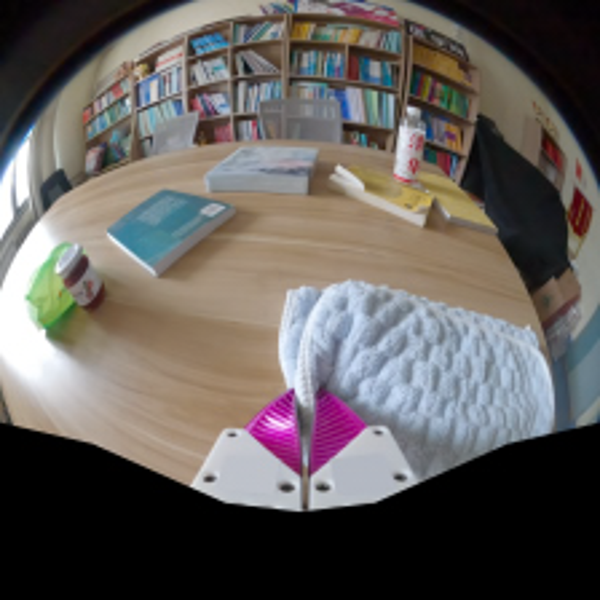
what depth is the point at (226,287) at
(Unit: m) About 0.27 m from the camera.
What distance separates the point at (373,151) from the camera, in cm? The camera is 68 cm from the point at (373,151).
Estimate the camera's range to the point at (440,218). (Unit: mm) The camera is 406 mm from the point at (440,218).
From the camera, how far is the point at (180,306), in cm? The point at (180,306) sits about 25 cm away.
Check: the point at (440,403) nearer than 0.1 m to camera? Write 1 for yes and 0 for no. 0
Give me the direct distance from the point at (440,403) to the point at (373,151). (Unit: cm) Looks like 82 cm.
